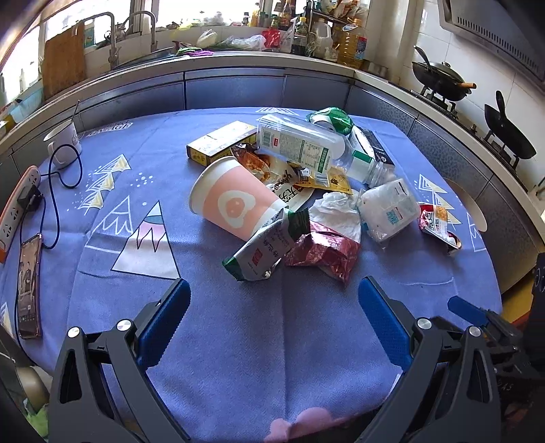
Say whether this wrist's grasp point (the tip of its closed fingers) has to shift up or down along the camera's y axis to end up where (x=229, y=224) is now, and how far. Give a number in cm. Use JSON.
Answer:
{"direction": "up", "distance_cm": 3.4}

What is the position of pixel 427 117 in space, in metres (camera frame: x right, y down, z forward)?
(0.591, -0.406, 0.565)

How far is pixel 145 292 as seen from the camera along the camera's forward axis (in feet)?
0.59

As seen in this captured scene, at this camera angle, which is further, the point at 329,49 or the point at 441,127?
the point at 329,49

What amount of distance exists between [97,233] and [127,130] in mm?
329

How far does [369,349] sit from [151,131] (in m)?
0.54

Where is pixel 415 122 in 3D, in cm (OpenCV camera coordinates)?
(56.5, -40.1, 62.7)

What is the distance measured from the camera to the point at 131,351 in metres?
0.05

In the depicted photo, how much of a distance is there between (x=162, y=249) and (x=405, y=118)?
3.038 feet

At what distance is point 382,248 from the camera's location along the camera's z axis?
0.797 feet

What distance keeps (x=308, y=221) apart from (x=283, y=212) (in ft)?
0.11

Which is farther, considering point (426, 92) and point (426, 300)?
point (426, 92)

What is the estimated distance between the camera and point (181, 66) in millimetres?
487

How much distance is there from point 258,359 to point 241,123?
1.186 feet

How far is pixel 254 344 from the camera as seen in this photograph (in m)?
0.17

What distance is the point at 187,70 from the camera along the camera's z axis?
0.51 metres

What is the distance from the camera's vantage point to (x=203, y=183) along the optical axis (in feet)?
0.63

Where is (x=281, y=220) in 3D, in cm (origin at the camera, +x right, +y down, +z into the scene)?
(0.6, -0.2, 16.8)

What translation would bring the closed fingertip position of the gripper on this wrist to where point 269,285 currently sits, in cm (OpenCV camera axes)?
(-0.3, 2.7, 7.3)

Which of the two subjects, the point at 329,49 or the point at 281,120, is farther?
the point at 329,49

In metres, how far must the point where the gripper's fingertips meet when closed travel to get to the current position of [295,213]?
0.06

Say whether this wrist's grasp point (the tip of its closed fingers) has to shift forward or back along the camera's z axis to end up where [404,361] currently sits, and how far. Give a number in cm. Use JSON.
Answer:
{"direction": "back", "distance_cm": 7.5}

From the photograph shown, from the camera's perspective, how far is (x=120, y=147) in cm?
33.4

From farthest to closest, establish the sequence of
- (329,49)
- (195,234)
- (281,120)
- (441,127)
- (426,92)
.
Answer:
(329,49) → (426,92) → (441,127) → (281,120) → (195,234)

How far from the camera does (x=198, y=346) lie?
0.16 metres

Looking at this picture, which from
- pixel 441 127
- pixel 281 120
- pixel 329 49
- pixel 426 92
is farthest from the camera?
pixel 329 49

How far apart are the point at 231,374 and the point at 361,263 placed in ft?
0.60
